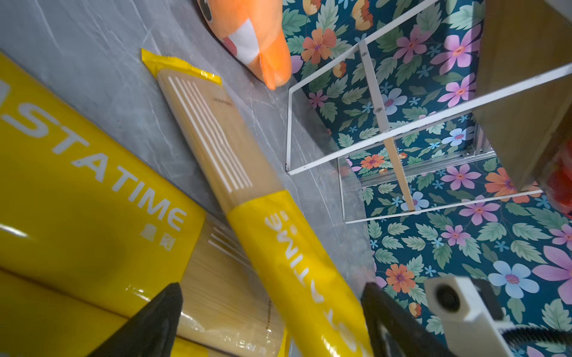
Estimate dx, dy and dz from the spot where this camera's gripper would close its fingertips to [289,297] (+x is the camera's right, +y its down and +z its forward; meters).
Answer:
(0.011, 0.023, 0.041)

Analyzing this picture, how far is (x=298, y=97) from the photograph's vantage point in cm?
47.9

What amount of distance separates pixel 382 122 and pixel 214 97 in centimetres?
21.3

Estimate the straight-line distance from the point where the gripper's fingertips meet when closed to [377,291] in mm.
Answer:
46

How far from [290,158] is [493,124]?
1.308 feet

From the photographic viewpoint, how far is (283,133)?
1.205 feet

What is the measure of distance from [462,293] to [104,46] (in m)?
0.343

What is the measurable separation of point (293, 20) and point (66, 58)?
430 millimetres

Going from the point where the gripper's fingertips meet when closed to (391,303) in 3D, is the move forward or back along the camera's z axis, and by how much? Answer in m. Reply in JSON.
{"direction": "back", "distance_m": 0.017}

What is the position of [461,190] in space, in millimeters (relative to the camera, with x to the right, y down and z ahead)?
(654, 32, 693)

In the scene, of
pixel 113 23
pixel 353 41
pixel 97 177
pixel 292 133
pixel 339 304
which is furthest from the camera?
pixel 353 41

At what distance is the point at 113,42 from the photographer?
160 mm

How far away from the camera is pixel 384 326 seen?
78 millimetres

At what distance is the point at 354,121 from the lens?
0.648m

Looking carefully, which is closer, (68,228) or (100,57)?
(68,228)

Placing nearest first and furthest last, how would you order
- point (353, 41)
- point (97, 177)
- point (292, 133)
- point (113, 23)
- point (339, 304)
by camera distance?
point (97, 177) < point (339, 304) < point (113, 23) < point (292, 133) < point (353, 41)

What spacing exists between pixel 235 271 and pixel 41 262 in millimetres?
118

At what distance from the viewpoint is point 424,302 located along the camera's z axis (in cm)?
63.3

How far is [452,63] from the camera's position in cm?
48.6

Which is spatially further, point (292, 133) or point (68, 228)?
point (292, 133)

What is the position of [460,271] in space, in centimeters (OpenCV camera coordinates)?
(57.3, 26.2, 61.3)

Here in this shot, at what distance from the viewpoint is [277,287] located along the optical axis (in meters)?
0.138

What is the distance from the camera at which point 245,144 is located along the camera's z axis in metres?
0.194

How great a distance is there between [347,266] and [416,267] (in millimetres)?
385

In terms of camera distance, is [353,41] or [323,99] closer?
[353,41]

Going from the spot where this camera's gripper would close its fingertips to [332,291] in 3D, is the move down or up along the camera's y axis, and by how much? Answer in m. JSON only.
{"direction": "down", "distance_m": 0.024}

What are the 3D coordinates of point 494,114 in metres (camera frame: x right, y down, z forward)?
(0.411, -0.115, 0.371)
